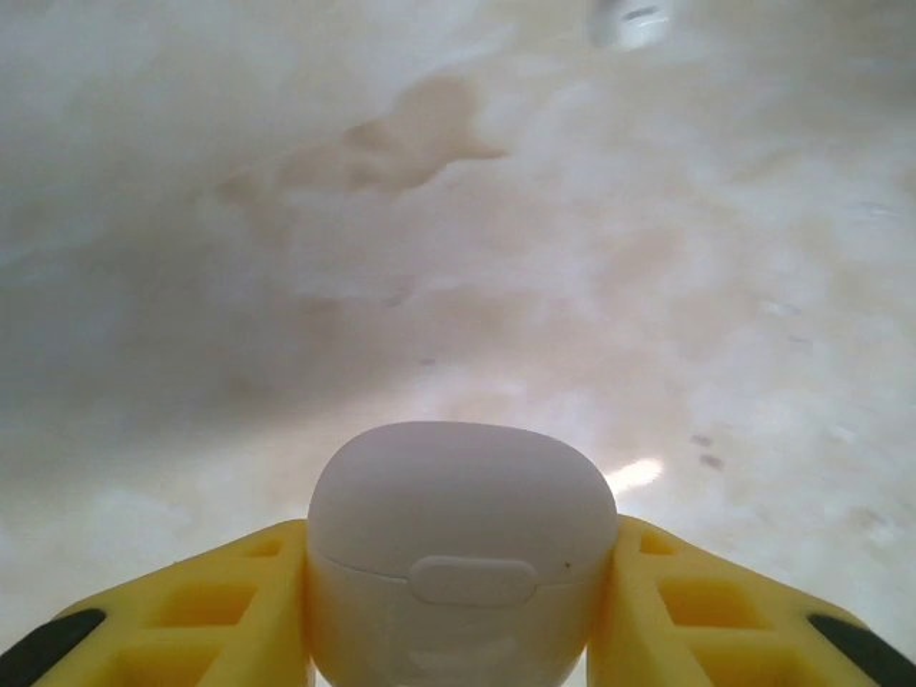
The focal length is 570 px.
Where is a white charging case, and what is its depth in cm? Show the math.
Location: (463, 537)
Opposite edges: (308, 554), (608, 554)
Size in pixels = 608 - 308 = 300 px
Actual size ~ 4.0 cm
Distance = focal length * actual size / size in pixels = 570 * 4.0 / 300 = 7.6 cm
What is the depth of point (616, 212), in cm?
17.1
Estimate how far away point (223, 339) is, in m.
0.146
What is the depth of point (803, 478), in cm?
19.6
